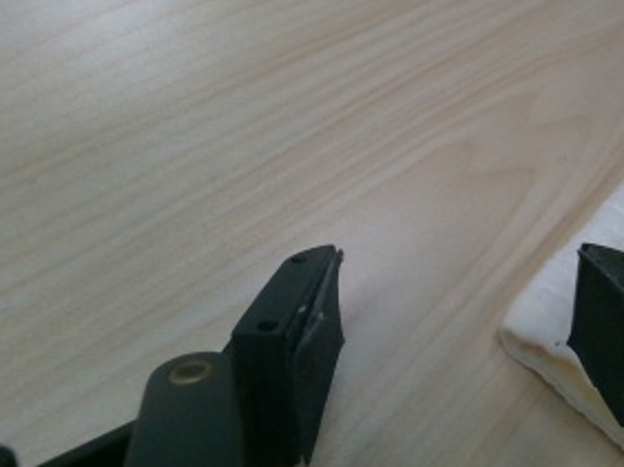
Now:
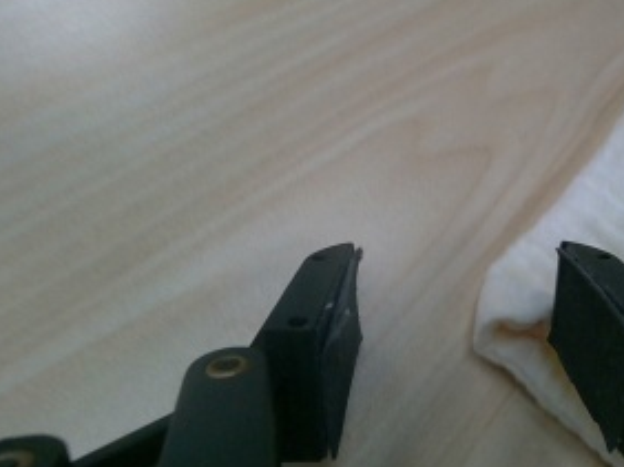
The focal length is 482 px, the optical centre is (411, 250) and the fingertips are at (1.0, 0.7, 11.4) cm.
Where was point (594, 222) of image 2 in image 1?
[621, 241]
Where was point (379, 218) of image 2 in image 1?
[437, 229]
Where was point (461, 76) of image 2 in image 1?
[508, 103]
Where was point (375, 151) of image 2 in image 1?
[431, 170]
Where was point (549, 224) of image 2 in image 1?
[583, 241]
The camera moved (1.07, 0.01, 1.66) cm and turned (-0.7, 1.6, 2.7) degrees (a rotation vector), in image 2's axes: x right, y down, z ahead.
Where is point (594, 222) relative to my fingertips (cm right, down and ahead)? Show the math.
In image 1: (621, 241)
Lens distortion: small, but the parallax is too slight for a reliable depth
Estimated depth ≈ 12.3 cm
Right of the camera = (x − centre x) × depth ÷ focal length = (594 − 411) × 12.3 ÷ 482 = 4.7 cm
Down from the camera = (y − centre y) × depth ÷ focal length = (222 − 250) × 12.3 ÷ 482 = -0.7 cm
Offset = (right, down, depth) − fingertips = (4.7, -0.7, 12.3) − (1.0, 0.7, 11.4) = (3.7, -1.4, 0.9) cm
Would closing now pinch that exact spot? maybe
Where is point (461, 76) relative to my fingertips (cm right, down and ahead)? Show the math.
In image 1: (508, 103)
Lens distortion: small
Without the rotation = (508, 103) rotated by (0.7, -1.6, -2.7) degrees = (487, 93)
Shift in x = 487 − 461 = 26 px
Pixels from centre = 487 − 411 = 76 px
Depth = (focal length × move right − pixels from centre × move ahead) ÷ shift = (482 × 1.07 − 76 × 1.66) ÷ 26 = (515.74 − 126.16) ÷ 26 = 389.58 ÷ 26 = 15.0 cm
Right of the camera = (x − centre x) × depth ÷ focal length = (461 − 411) × 15.0 ÷ 482 = 1.6 cm
Down from the camera = (y − centre y) × depth ÷ focal length = (76 − 250) × 15.0 ÷ 482 = -5.4 cm
Offset = (right, down, depth) − fingertips = (1.6, -5.4, 15.0) − (1.0, 0.7, 11.4) = (0.6, -6.1, 3.6) cm
Would closing now pinch that exact spot? no
